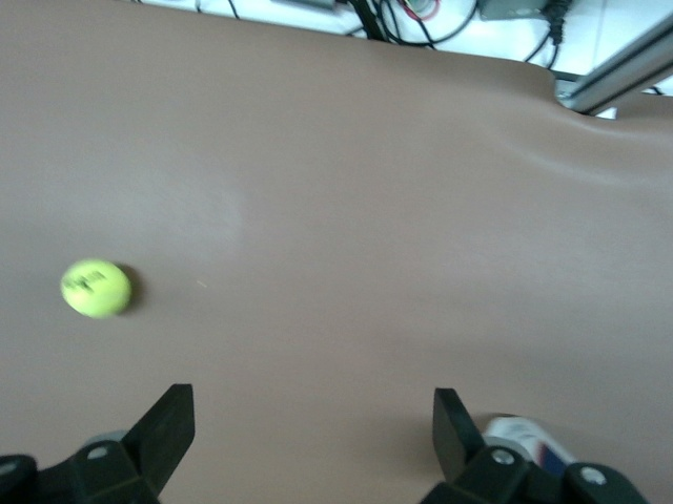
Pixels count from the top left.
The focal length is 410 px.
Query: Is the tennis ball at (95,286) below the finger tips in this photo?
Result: No.
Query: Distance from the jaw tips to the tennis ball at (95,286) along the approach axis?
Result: 12.4 in.
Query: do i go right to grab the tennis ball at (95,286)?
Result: No.
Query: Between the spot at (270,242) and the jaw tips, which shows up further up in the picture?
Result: The spot at (270,242).
